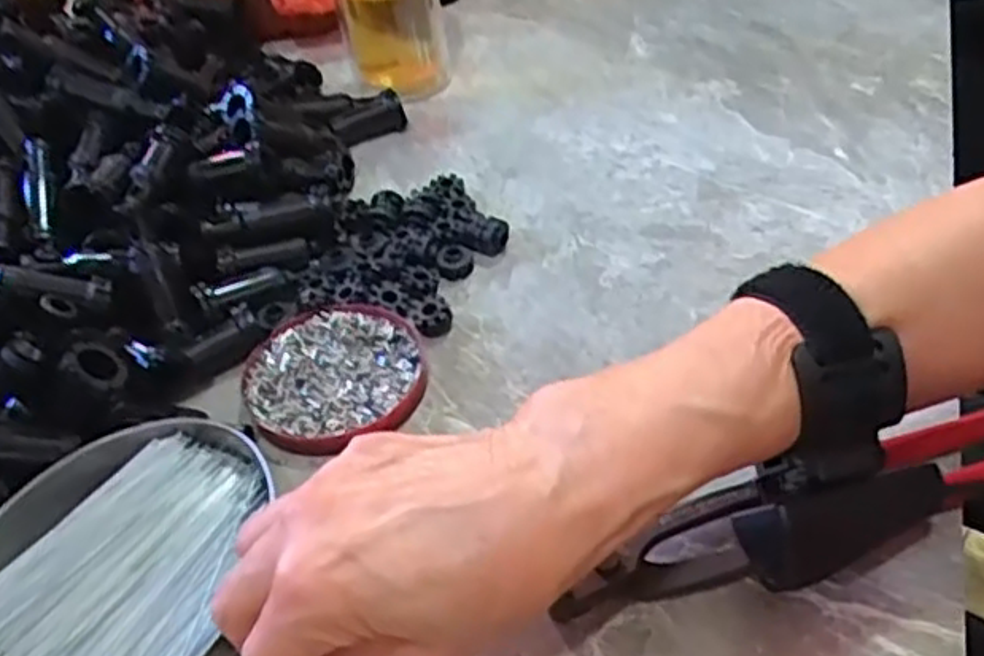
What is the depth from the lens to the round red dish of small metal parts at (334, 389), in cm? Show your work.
Edges: (240, 380), (427, 380)
Real span across the view ≈ 8.7 cm
Apparent span = 427 - 240 = 187 px
Focal length ≈ 920 px
Depth = focal length × real span / apparent span = 920 × 8.7 / 187 = 42.8 cm
